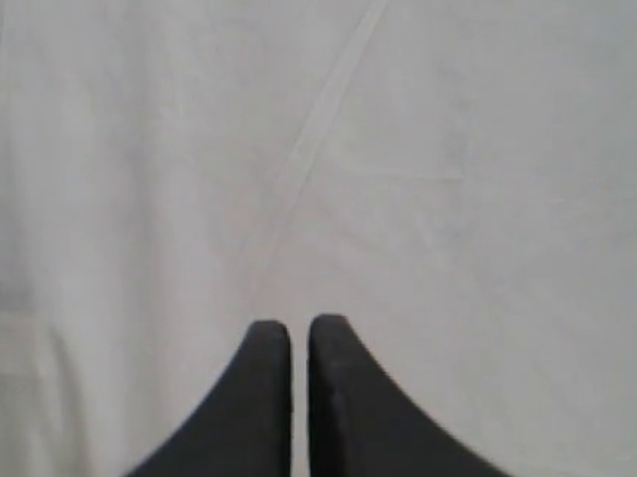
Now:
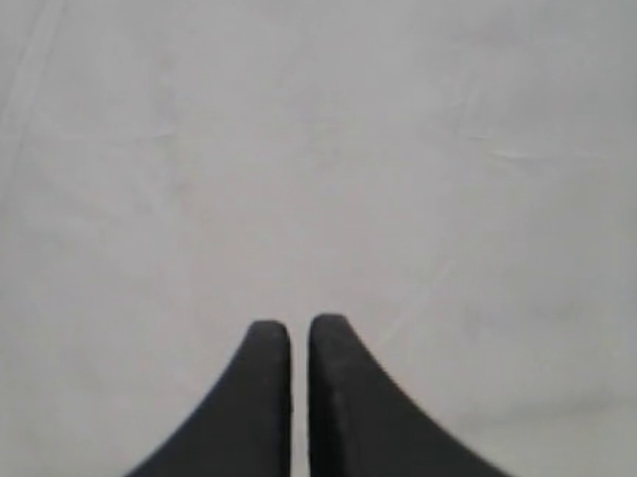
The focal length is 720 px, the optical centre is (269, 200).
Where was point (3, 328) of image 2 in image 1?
hidden
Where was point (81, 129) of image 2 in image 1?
[368, 161]
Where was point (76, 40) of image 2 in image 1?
[377, 74]
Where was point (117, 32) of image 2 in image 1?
[418, 70]
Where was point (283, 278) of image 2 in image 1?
[557, 346]
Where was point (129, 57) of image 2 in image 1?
[426, 96]
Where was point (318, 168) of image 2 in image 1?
[617, 238]
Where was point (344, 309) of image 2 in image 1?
[623, 392]
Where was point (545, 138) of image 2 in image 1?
out of view
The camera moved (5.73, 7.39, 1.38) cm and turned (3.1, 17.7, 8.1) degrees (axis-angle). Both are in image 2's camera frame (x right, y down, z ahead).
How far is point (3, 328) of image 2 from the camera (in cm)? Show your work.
Match in image 1: hidden, so can't triangulate
Estimated depth ≈ 72.7 cm
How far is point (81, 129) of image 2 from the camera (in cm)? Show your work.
Match in image 1: (368, 161)
Lens distortion: small
Without the rotation = (368, 161) rotated by (-3.1, -17.7, -8.1) degrees = (141, 202)
Shift in y = 202 - 129 = 73 px
Pixels from centre = 202 - 200 = 2 px
Depth = (focal length * move down - pixels from centre * move ahead) / shift = (720 * 7.39 - 2 * 1.38) / 73 = (5320.8 - 2.76) / 73 = 5318.04 / 73 = 72.8 cm
